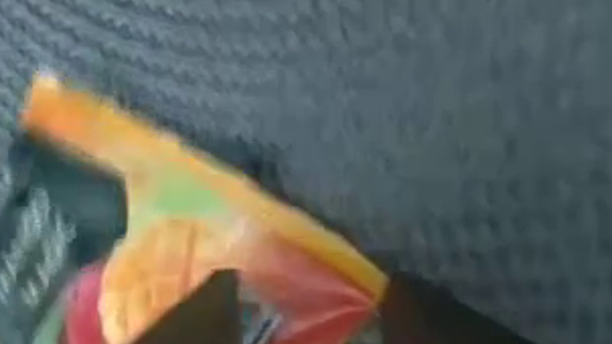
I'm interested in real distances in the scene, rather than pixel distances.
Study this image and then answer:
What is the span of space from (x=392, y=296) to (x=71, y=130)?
68mm

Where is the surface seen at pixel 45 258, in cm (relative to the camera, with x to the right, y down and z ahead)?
(-5.0, 1.7, 12.2)

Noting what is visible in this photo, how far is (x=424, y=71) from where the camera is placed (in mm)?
97

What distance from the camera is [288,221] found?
0.363 feet

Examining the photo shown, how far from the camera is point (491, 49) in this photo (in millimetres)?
92

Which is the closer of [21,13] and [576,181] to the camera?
[576,181]

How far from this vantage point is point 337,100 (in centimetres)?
10.6

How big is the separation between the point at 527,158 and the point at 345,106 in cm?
2.8

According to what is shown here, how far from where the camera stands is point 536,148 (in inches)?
3.66

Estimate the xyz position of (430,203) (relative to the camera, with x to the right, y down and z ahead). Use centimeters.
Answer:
(1.9, 0.5, 10.3)

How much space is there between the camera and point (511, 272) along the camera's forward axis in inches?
3.95

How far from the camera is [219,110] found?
0.386 ft

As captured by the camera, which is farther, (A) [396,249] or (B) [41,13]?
(B) [41,13]

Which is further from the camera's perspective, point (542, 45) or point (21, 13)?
point (21, 13)

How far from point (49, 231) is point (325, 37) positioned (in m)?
0.06

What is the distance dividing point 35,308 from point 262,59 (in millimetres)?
64

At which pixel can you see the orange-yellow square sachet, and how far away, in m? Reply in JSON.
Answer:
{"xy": [142, 288], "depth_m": 0.116}

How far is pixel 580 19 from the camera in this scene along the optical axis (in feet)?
0.28
